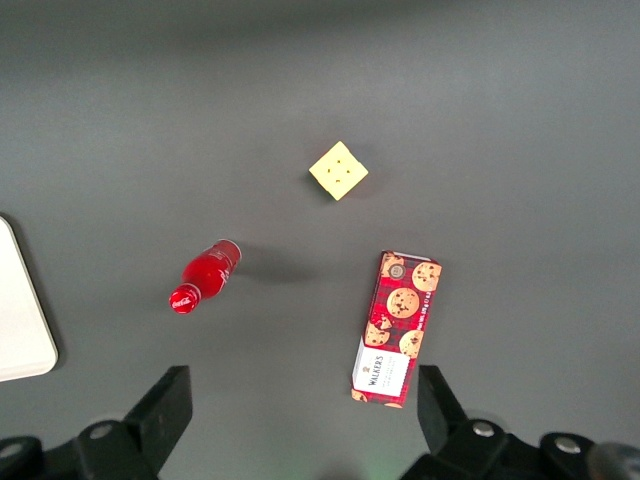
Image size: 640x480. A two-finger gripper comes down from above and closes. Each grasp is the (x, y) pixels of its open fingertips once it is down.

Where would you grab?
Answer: [[316, 189], [357, 151]]

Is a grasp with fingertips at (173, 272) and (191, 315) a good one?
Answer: Yes

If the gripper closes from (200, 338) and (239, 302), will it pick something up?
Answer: No

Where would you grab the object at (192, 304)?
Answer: [[175, 262], [215, 313]]

